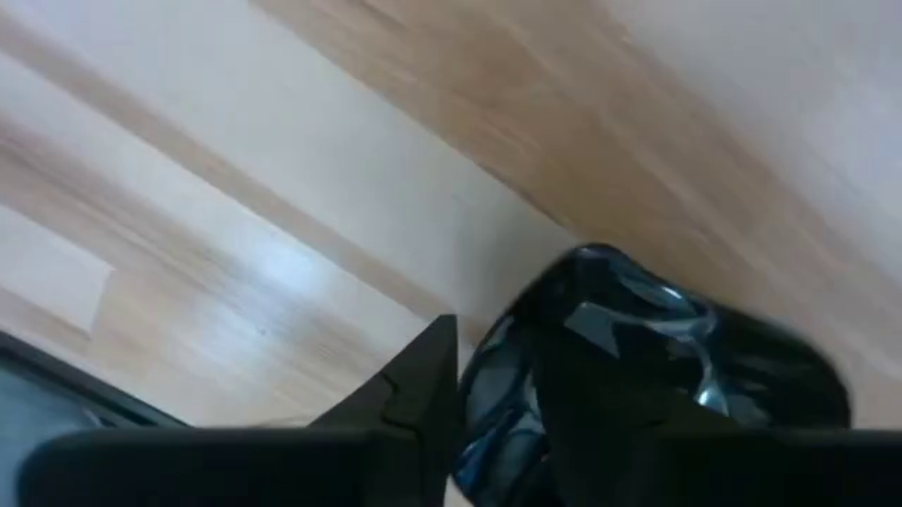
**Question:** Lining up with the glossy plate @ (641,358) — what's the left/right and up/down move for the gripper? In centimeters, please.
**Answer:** right 3.2 centimetres, down 0.2 centimetres

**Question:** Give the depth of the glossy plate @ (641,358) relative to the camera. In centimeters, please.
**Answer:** 10.3 centimetres

